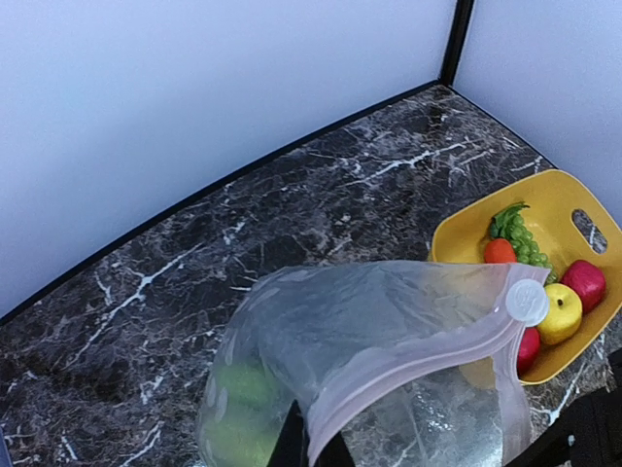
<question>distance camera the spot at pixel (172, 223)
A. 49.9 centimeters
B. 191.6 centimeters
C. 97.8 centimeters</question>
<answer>A. 49.9 centimeters</answer>
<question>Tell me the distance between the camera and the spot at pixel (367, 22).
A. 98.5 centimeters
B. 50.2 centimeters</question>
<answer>B. 50.2 centimeters</answer>
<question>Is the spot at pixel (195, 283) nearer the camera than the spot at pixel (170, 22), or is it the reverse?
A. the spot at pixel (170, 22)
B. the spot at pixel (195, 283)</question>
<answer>A. the spot at pixel (170, 22)</answer>
